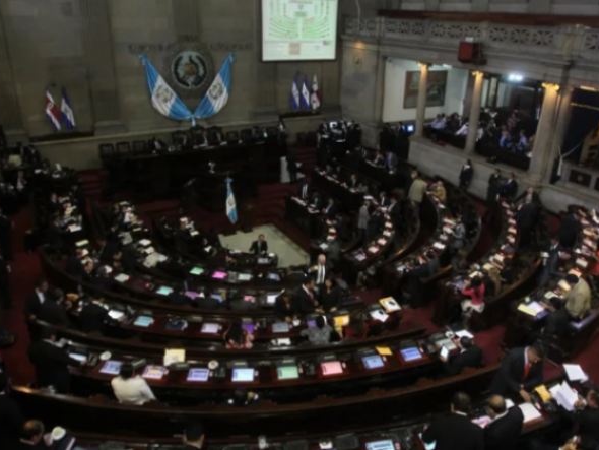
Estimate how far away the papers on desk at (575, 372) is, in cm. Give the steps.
Edge pixels: (562, 364), (588, 379)
Actual size ≈ 42.6 cm
Size in pixels = √((588 − 562)² + (379 − 364)²) = 30 px
Focal length ≈ 510 px
Distance from the camera = focal length × actual size ÷ size in pixels = 510 × 42.6 ÷ 30 = 724.2 cm
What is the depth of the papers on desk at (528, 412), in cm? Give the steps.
Edge pixels: (525, 402), (531, 421)
Actual size ≈ 26.4 cm
Size in pixels = √((531 − 525)² + (421 − 402)²) = 20 px
Distance from the camera = focal length × actual size ÷ size in pixels = 510 × 26.4 ÷ 20 = 673.2 cm
